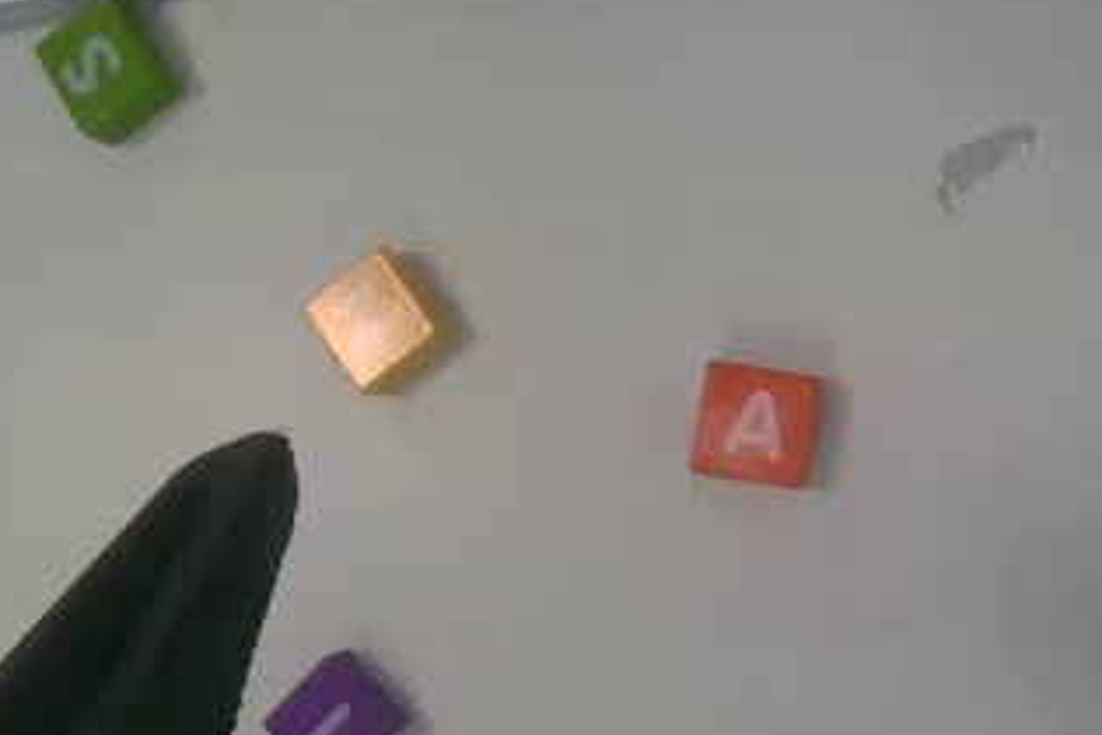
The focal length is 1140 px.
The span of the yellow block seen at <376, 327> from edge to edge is 3 cm.
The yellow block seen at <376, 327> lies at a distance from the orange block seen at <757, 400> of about 11 cm.
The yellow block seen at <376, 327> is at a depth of 31 cm.
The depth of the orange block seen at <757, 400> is 30 cm.
